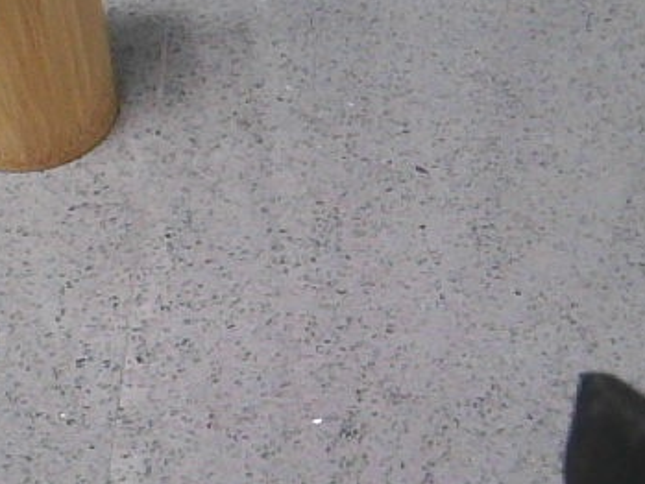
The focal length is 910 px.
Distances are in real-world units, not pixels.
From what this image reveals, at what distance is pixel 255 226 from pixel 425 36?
0.155m

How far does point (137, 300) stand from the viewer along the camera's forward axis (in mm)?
355

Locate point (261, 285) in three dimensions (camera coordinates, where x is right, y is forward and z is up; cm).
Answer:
(-2.4, 36.3, -1.7)

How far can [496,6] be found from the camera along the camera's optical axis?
48.6cm

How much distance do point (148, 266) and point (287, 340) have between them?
0.217 ft

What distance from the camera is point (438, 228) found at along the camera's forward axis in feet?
1.265

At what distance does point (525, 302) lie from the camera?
1.191ft

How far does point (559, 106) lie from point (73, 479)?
10.85 inches

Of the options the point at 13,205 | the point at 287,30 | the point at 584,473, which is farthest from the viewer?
the point at 287,30

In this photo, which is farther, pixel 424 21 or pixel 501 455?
pixel 424 21

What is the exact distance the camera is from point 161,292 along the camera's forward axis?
0.358 metres

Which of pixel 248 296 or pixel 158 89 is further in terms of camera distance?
pixel 158 89

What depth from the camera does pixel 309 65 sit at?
1.477 ft

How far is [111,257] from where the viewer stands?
1.207 ft

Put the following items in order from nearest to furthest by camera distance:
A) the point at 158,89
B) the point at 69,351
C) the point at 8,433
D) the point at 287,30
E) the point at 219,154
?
1. the point at 8,433
2. the point at 69,351
3. the point at 219,154
4. the point at 158,89
5. the point at 287,30

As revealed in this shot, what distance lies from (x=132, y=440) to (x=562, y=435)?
0.492 feet

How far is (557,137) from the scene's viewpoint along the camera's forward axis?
423mm

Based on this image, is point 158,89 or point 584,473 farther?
point 158,89

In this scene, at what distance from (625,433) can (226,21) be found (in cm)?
40.2

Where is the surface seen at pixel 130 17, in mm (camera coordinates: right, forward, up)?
(-101, 470, 118)

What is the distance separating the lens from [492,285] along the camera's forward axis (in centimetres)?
36.8

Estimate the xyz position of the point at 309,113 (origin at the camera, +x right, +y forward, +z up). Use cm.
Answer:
(-0.6, 42.8, 6.1)

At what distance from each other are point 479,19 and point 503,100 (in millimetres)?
63
